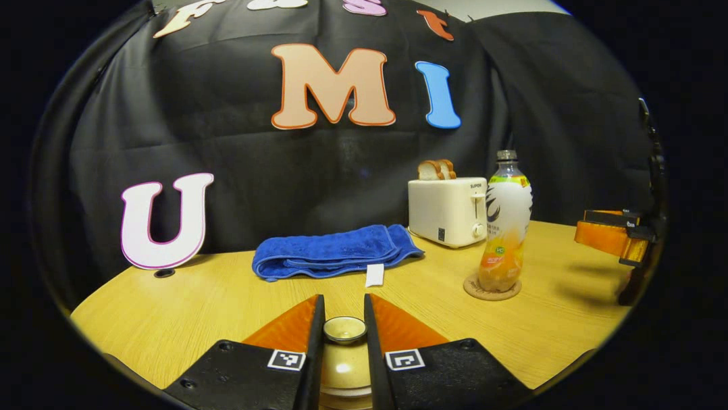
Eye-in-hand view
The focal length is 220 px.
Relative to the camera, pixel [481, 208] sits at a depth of 47.7 centimetres.
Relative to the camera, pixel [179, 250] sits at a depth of 38.5 centimetres.
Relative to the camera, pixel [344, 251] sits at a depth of 45.8 centimetres.
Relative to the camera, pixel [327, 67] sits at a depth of 52.5 centimetres.
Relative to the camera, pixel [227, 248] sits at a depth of 56.4 centimetres.
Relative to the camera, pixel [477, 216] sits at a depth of 47.5 centimetres.
